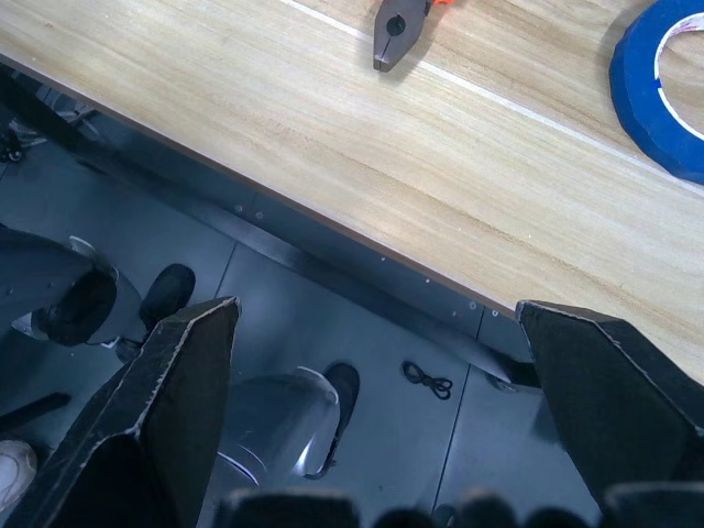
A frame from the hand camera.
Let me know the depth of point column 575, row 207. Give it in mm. 231 millimeters.
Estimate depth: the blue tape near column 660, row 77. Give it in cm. 23.8 centimeters.
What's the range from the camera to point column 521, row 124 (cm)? 23.7 centimeters.
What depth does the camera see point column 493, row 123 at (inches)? 9.3 inches.
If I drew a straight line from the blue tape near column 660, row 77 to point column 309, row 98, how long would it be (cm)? 19.4 centimeters.
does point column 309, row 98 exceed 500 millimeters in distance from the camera Nope.
